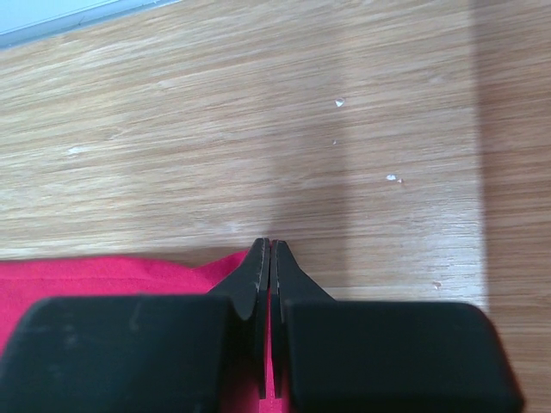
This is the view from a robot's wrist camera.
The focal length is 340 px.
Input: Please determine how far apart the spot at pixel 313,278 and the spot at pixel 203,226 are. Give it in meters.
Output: 0.058
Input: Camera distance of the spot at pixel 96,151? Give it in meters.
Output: 0.172
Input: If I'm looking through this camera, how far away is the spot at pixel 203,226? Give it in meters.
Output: 0.163
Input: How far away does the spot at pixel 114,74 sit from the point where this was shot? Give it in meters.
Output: 0.164
